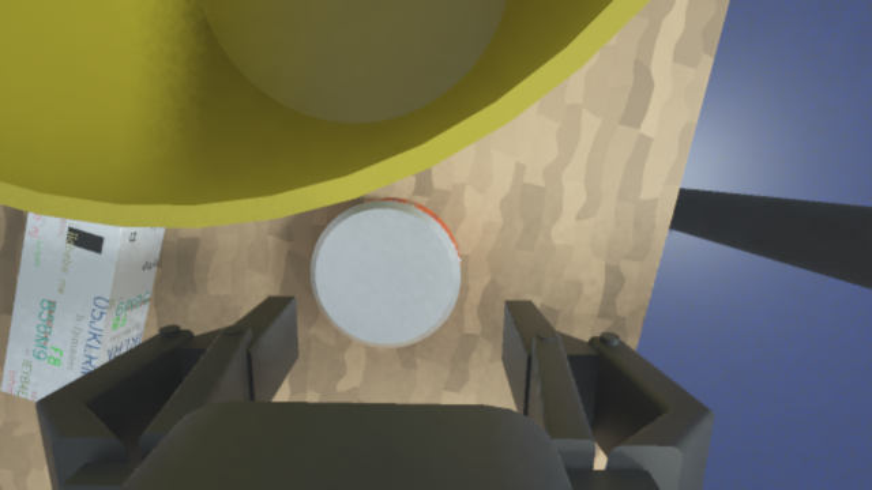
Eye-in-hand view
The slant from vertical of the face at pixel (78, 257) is 90 deg.
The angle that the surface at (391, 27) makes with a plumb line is 90 deg.
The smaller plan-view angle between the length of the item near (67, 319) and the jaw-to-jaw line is 74 deg.
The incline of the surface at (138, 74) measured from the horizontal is 77 deg.
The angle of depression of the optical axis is 80 deg.
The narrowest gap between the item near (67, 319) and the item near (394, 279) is 10.2 centimeters.
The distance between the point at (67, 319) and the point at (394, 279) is 18.8 centimeters.
